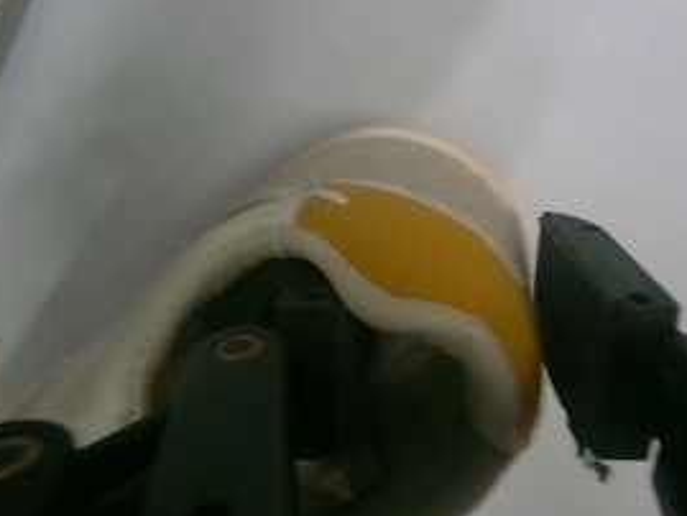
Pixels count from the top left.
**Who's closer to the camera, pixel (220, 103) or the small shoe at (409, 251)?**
The small shoe at (409, 251).

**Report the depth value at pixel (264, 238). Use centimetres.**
9.0 centimetres.

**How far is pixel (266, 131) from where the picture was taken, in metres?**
0.127 metres.

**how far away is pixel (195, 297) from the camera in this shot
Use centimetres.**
9.4 centimetres.

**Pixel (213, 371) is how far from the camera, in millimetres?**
70 millimetres.

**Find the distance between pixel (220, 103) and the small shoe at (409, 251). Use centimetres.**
6.5 centimetres.

